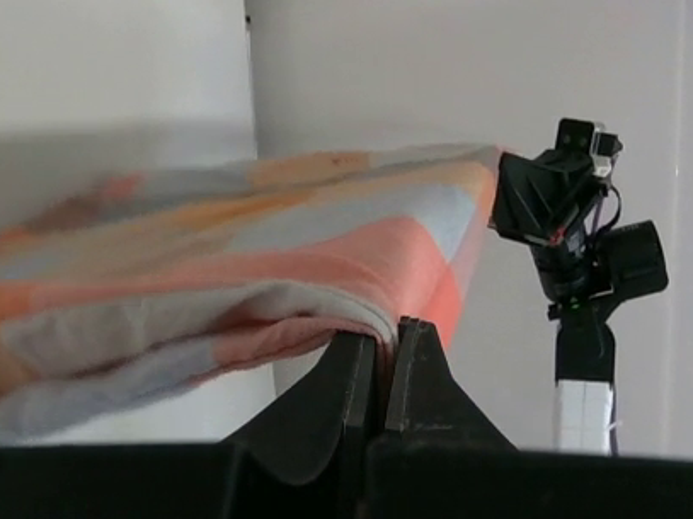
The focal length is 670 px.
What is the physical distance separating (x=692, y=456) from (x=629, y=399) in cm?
11.0

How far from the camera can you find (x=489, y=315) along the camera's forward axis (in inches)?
36.91

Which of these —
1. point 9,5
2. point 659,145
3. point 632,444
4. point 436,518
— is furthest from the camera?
point 632,444

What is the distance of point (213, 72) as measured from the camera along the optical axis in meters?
0.799

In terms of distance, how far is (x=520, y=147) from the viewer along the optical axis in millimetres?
880

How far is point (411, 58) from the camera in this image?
90.2 cm

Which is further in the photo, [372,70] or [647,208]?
[372,70]

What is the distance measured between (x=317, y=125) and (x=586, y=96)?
370mm

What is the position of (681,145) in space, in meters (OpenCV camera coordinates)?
(0.430, -0.147, 0.816)

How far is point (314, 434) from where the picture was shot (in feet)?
0.275

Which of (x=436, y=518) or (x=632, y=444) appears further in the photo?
(x=632, y=444)

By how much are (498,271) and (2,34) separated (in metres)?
0.647

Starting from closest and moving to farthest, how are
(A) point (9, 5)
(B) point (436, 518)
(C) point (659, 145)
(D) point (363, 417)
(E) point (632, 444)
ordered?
(B) point (436, 518) → (D) point (363, 417) → (A) point (9, 5) → (C) point (659, 145) → (E) point (632, 444)

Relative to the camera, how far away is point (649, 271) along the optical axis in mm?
611

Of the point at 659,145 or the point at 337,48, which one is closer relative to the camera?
the point at 659,145

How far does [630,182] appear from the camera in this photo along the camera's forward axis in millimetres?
845

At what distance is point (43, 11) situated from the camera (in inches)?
21.18

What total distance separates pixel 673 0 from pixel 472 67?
262 mm

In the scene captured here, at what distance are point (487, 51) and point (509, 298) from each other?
0.337m

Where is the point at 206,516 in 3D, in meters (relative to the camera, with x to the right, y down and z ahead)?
(-0.008, 0.015, 0.041)

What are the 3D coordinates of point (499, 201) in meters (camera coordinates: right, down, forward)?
(0.133, -0.050, 0.569)

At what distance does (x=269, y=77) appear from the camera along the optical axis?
0.961 meters

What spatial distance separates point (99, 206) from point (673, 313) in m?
0.706
